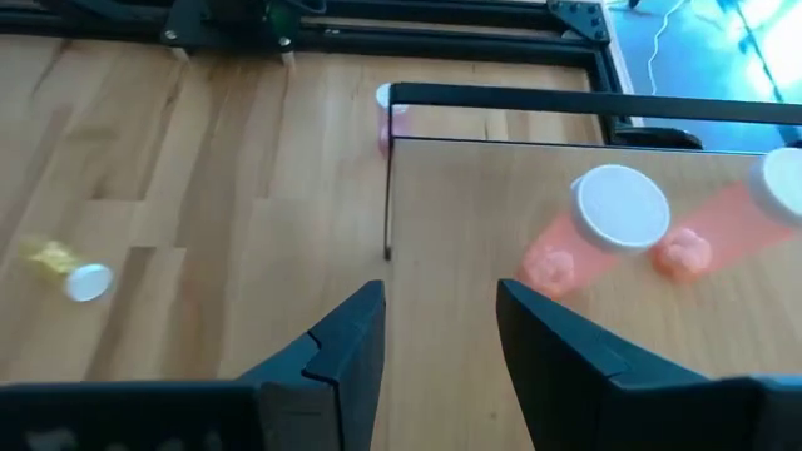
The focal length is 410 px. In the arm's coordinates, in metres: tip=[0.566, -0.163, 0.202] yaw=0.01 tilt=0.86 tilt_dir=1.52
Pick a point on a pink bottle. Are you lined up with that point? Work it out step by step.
Pink bottle: at (747, 218)
Going straight down, the gripper lands at: (427, 338)
Gap right in the picture ≈ 0.098 m
Gap up in the picture ≈ 0.028 m
Picture right, in the arm's axes = (cos(yaw), sin(yaw)) = (cos(0.01), sin(0.01)) = (1.000, 0.010)
Picture up, in the arm's axes = (-sin(yaw), cos(yaw)) = (-0.010, 1.000)
Move = gap right × picture right + gap up × picture up = 0.098 × (1.000, 0.010) + 0.028 × (-0.010, 1.000) = (0.098, 0.029) m
Target = tip + move = (0.566, -0.163) + (0.098, 0.029) = (0.664, -0.134) m
Distance to move = √(0.098² + 0.029²) = 0.102 m
Lined up (within 0.02 m)? 0.102 ≥ 0.02, so no
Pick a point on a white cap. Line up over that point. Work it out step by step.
White cap: at (622, 212)
Going straight down, the gripper lands at: (427, 338)
Gap right in the picture ≈ 0.048 m
Gap up in the picture ≈ 0.022 m
Picture right, in the arm's axes = (cos(yaw), sin(yaw)) = (cos(0.01), sin(0.01)) = (1.000, 0.010)
Picture up, in the arm's axes = (-sin(yaw), cos(yaw)) = (-0.010, 1.000)
Move = gap right × picture right + gap up × picture up = 0.048 × (1.000, 0.010) + 0.022 × (-0.010, 1.000) = (0.048, 0.022) m
Target = tip + move = (0.566, -0.163) + (0.048, 0.022) = (0.614, -0.141) m
Distance to move = √(0.048² + 0.022²) = 0.053 m
Lined up before the move (within 0.02 m)? 0.053 ≥ 0.02, so no
